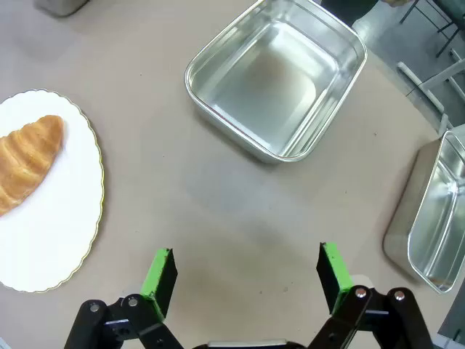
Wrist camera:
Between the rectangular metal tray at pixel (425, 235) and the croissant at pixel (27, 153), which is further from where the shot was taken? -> rectangular metal tray
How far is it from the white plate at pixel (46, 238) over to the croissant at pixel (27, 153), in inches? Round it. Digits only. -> 3
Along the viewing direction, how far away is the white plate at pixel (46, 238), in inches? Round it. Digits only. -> 8
